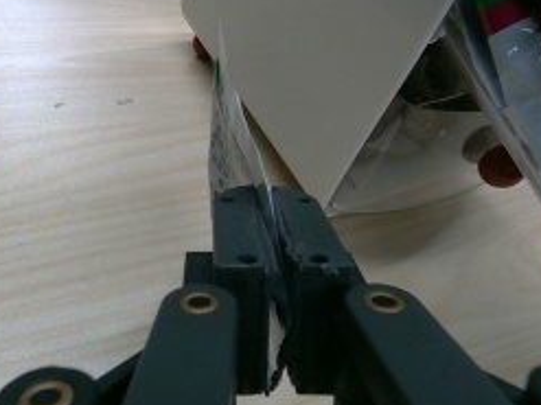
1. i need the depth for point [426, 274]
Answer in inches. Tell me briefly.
I'd estimate 8.9 inches.
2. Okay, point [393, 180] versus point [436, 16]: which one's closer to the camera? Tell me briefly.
Point [436, 16] is closer.
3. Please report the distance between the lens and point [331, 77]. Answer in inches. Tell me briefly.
Looks like 7.1 inches.
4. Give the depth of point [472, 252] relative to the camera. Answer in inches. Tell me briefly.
Depth: 9.7 inches.
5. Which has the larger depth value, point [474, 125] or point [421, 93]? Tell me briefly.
Point [474, 125] sits farther back.
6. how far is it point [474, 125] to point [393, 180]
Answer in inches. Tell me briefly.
1.4 inches or so.
